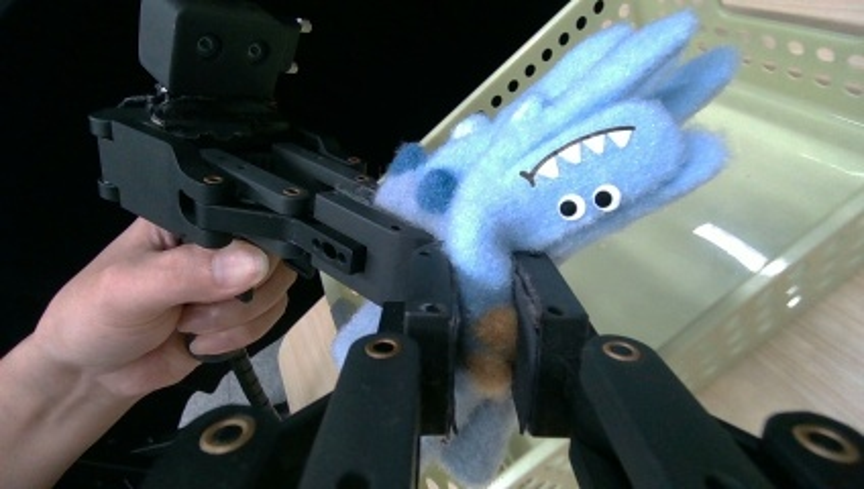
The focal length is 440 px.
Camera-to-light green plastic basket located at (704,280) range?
Around 234 mm
